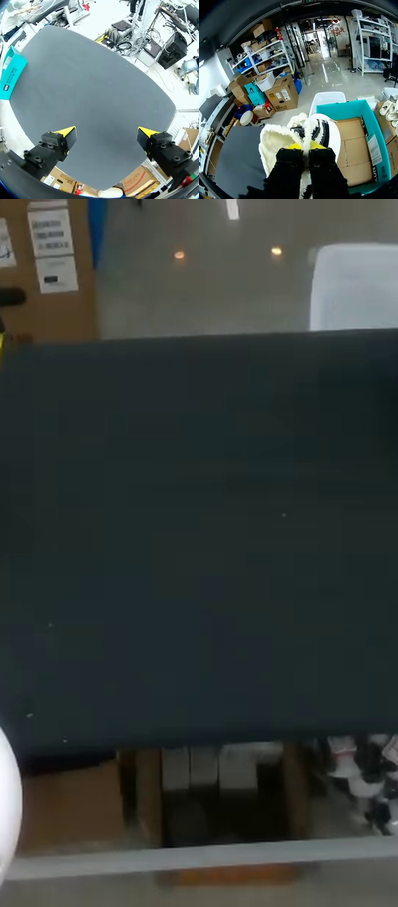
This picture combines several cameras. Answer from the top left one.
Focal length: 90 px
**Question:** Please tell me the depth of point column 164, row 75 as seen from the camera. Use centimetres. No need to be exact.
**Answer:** Point column 164, row 75 sits about 113 centimetres away.

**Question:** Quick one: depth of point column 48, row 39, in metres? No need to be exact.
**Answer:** That's 0.42 metres.

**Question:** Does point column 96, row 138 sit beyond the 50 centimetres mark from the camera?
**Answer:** no

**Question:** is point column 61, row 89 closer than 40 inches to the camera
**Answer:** yes

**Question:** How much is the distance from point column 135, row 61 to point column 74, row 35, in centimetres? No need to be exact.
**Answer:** Approximately 93 centimetres.

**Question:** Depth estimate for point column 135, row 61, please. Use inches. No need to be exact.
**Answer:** It's roughly 42 inches from the lens.

